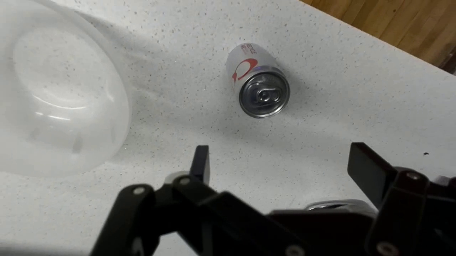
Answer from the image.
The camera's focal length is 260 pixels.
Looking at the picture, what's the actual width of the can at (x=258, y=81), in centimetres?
5.1 cm
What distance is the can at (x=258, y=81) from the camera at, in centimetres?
25.5 cm
